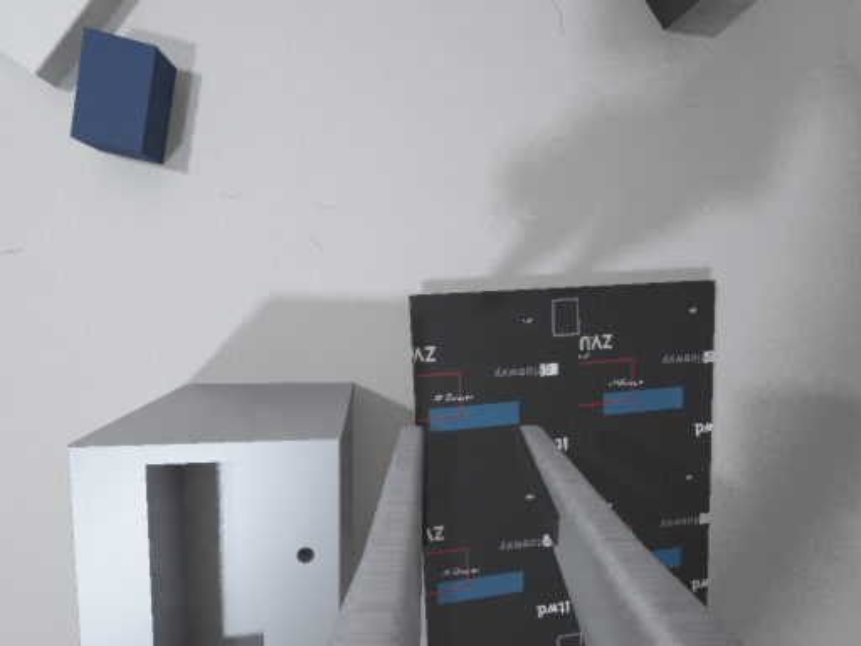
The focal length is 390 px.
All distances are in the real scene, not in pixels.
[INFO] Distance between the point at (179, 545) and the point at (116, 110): 14 cm
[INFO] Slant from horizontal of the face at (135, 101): 0 deg
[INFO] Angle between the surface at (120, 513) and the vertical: 90 deg
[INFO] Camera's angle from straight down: 10 deg
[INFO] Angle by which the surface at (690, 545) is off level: 0 deg
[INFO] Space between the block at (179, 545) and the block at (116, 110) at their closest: 8 cm
